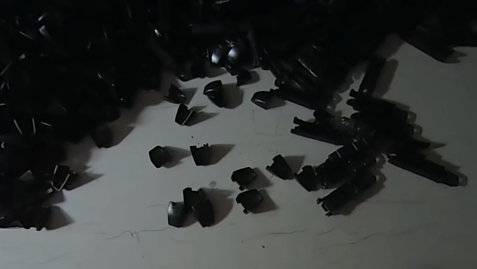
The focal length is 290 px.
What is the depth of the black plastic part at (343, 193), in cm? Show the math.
Edge pixels: (322, 208), (372, 173)
Real span ≈ 6.0 cm
Span in pixels = √((372 − 322)² + (208 − 173)²) = 61 px
Distance = focal length × real span ÷ span in pixels = 290 × 6.0 ÷ 61 = 28.5 cm
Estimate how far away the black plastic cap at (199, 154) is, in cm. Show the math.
Edge pixels: (203, 144), (203, 165)
Real span ≈ 2.3 cm
Span in pixels = 165 − 144 = 21 px
Distance = focal length × real span ÷ span in pixels = 290 × 2.3 ÷ 21 = 31.8 cm
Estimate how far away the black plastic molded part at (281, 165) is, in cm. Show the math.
Edge pixels: (272, 159), (294, 177)
Real span ≈ 2.9 cm
Span in pixels = √((294 − 272)² + (177 − 159)²) = 28 px
Distance = focal length × real span ÷ span in pixels = 290 × 2.9 ÷ 28 = 30.0 cm
